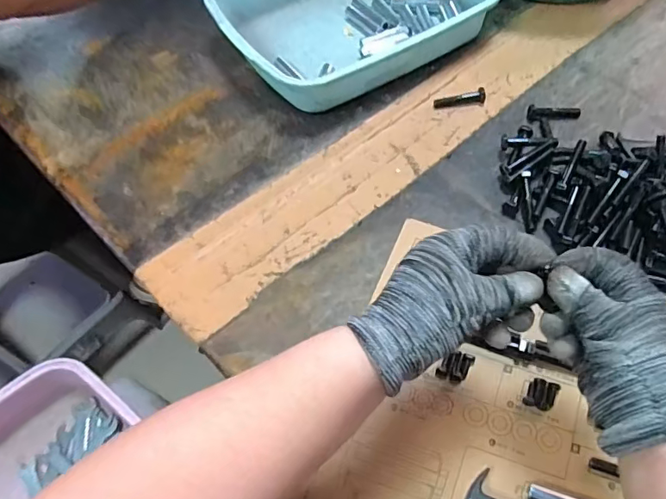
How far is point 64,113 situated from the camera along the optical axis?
0.675 m

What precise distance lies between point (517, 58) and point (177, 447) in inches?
24.10

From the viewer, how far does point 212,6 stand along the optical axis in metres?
0.647

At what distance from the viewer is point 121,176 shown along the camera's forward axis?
1.947ft

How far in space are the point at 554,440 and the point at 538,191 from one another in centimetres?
26.2

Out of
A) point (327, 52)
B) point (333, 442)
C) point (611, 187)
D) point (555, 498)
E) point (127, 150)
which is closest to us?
point (333, 442)

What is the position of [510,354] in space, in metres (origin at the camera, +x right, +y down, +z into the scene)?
(0.152, 0.089, 0.407)

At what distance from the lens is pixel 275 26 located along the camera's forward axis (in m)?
0.714

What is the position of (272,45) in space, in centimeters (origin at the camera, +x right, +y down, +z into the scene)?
(-6.9, -25.5, 69.2)

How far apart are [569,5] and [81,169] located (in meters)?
0.654

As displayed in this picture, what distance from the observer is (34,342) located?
1.356 metres

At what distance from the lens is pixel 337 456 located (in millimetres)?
375

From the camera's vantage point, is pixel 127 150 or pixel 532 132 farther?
pixel 127 150

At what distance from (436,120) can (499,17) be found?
0.221m

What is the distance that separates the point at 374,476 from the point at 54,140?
1.718 ft

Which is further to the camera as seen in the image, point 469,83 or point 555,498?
point 469,83

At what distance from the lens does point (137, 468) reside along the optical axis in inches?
9.29

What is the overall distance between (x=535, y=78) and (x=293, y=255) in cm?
38.2

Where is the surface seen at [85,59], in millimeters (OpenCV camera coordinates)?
(-309, -240, 744)

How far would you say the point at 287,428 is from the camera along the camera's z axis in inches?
9.81

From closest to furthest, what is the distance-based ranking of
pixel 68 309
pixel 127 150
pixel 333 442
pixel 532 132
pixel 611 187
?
pixel 333 442
pixel 611 187
pixel 532 132
pixel 127 150
pixel 68 309

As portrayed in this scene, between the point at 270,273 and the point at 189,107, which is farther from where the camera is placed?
the point at 189,107

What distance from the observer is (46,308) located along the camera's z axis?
1.391 metres
